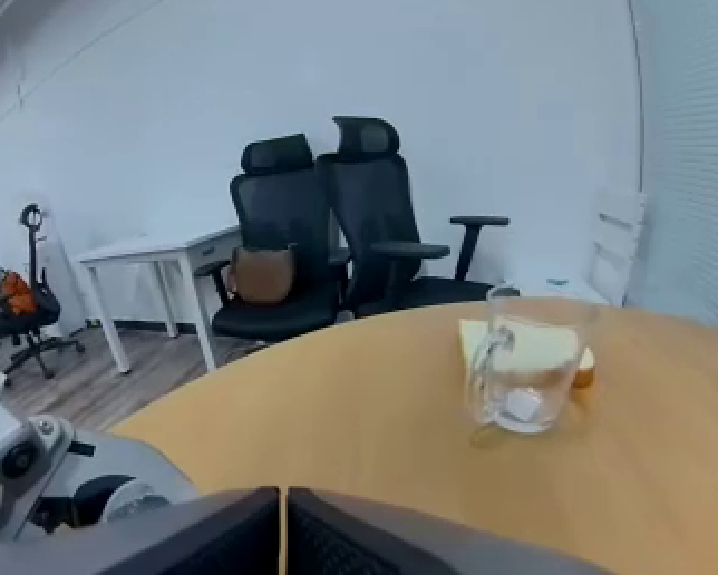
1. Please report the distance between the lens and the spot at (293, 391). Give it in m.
Around 0.31 m.
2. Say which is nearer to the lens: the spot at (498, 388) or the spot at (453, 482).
The spot at (453, 482).
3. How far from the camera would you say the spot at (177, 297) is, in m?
Around 2.10 m.
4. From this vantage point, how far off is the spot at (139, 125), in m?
Around 1.74 m.
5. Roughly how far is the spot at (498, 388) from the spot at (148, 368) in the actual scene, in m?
Around 2.08 m.
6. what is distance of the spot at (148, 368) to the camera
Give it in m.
Around 1.75 m.
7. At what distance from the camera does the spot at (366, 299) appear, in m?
Around 1.31 m.
